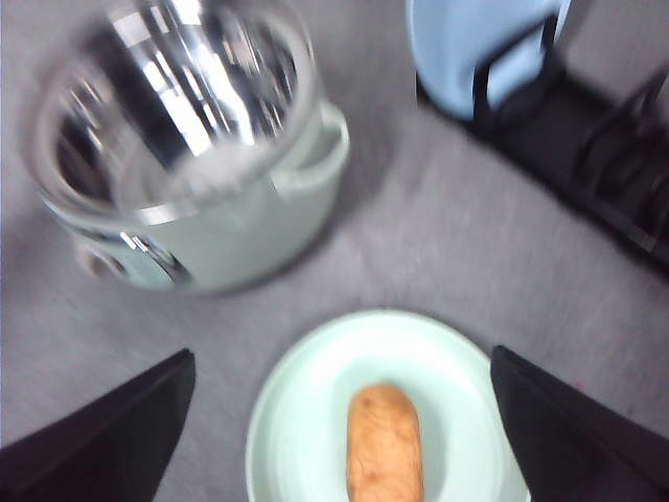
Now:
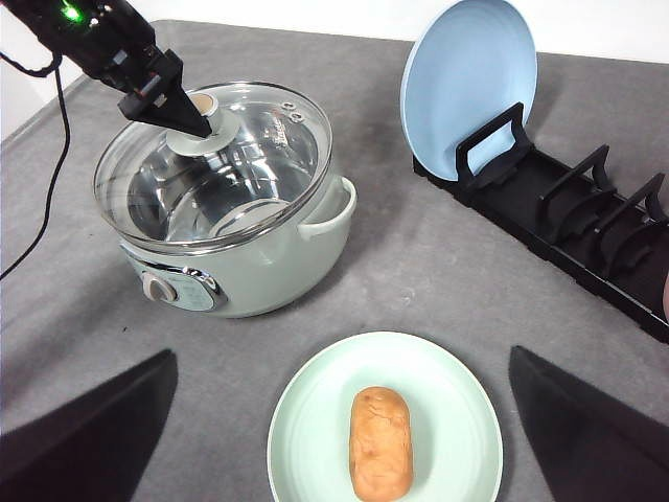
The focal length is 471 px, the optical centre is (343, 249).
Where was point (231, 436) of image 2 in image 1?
[202, 438]
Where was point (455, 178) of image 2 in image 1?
[470, 112]
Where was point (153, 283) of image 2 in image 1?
[93, 258]
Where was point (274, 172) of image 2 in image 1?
[245, 108]
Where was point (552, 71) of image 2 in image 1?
out of view
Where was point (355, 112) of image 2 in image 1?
[344, 26]
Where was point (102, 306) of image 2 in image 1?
[41, 275]
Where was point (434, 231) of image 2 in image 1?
[443, 181]
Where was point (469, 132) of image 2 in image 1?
[490, 49]
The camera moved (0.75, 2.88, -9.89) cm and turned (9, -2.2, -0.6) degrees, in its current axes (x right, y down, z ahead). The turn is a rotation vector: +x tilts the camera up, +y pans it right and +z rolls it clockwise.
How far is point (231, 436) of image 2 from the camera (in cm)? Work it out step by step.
Match in image 1: (202, 438)
Lens distortion: small
Corrected for the turn = (202, 438) rotated by (-9, 2.2, 0.6) degrees = (209, 526)
Disparity in y = 526 − 436 = 90 px
Pixels from centre = 526 − 249 = 277 px
Depth = (focal length × move down − pixels from centre × move ahead) / disparity = (471 × 2.88 − 277 × (-9.89)) / 90 = (1356.48 − (-2739.53)) / 90 = 4096.01 / 90 = 45.5 cm
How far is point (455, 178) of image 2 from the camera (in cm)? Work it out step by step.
Match in image 1: (470, 112)
Lens distortion: small
Corrected for the turn = (470, 112) rotated by (-9, 2.2, 0.6) degrees = (486, 190)
Disparity in x = 486 − 455 = 31 px
Pixels from centre = 486 − 343 = 143 px
Depth = (focal length × move right − pixels from centre × move ahead) / disparity = (471 × 0.75 − 143 × (-9.89)) / 31 = (353.25 − (-1414.27)) / 31 = 1767.52 / 31 = 57.0 cm
